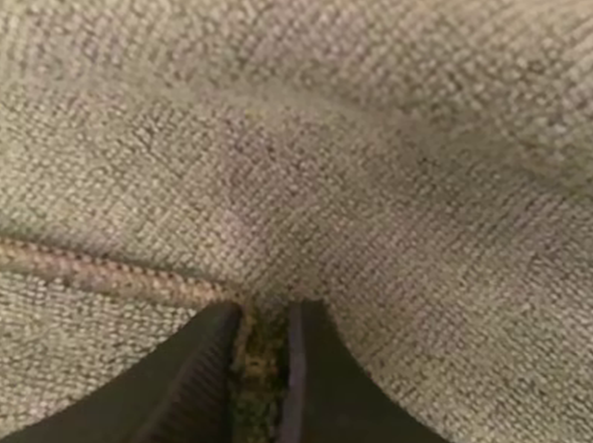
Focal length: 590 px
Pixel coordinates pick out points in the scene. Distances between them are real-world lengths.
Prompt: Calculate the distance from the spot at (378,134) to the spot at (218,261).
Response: The Euclidean distance from the spot at (378,134) to the spot at (218,261) measures 4.2 centimetres.

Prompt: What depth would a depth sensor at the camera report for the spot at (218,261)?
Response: The camera's distance to the spot at (218,261) comes out to 12.4 centimetres.

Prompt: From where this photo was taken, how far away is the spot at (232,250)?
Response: In camera coordinates, the spot at (232,250) has a depth of 12.3 centimetres.

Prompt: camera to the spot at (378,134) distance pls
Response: Along the camera's viewing axis, the spot at (378,134) is 11.7 centimetres out.

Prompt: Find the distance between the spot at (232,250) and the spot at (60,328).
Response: The spot at (232,250) and the spot at (60,328) are 4.1 centimetres apart.

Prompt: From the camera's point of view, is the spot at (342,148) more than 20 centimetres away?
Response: no

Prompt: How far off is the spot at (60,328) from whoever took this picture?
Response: As far as I can tell, the spot at (60,328) is 13.0 centimetres from the camera.

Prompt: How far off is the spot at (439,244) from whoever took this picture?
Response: As far as I can tell, the spot at (439,244) is 11.7 centimetres from the camera.

